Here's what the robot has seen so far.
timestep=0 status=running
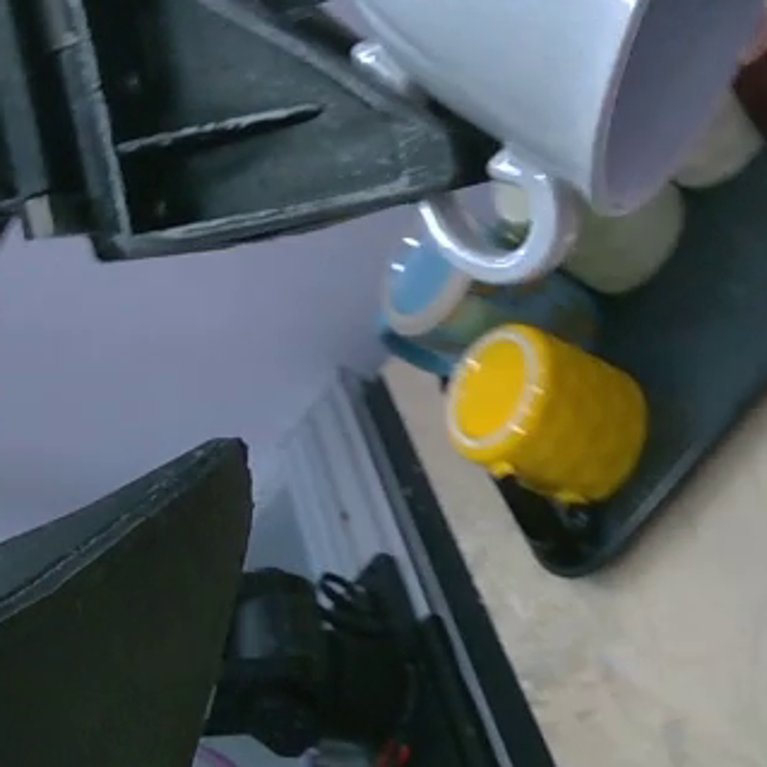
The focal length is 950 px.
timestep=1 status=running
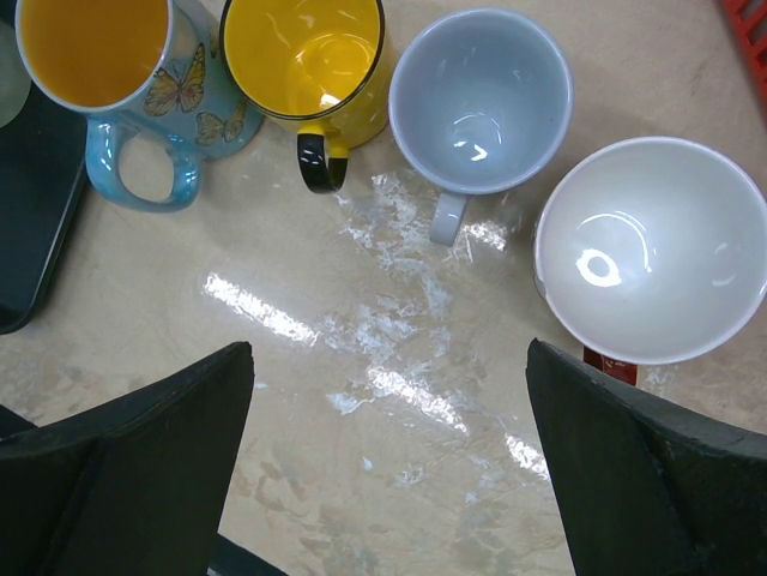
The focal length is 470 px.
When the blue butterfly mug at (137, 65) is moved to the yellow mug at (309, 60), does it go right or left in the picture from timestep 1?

Right.

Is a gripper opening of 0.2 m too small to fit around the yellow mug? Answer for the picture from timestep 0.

No.

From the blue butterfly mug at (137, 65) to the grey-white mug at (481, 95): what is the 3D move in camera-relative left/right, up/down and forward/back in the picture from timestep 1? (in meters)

Right 0.207 m; down 0.025 m; back 0.014 m.

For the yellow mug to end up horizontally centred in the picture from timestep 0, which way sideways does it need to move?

Left.

